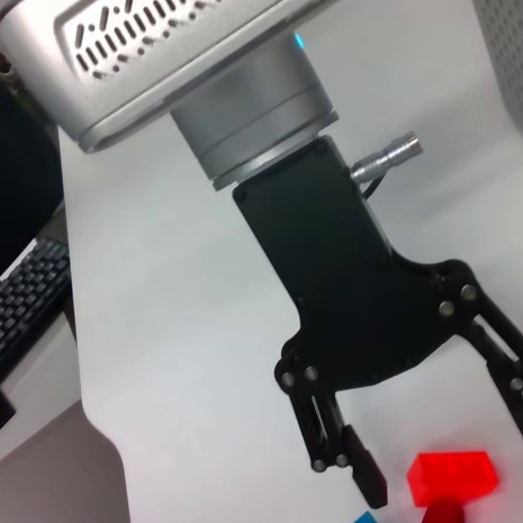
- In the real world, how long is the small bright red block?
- 0.037 metres.
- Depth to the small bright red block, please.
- 0.294 metres.
